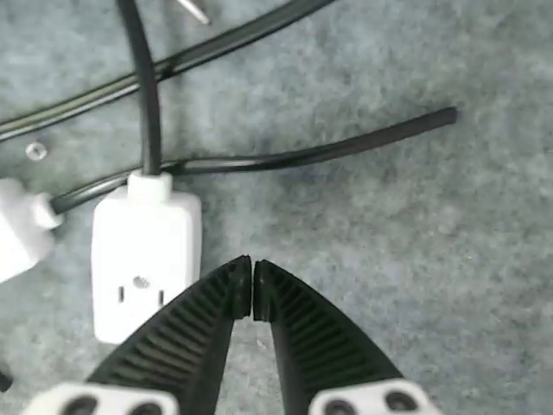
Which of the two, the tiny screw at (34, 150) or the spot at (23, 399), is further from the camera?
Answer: The spot at (23, 399) lies farther out.
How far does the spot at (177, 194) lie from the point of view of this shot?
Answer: I'd estimate 12.7 centimeters.
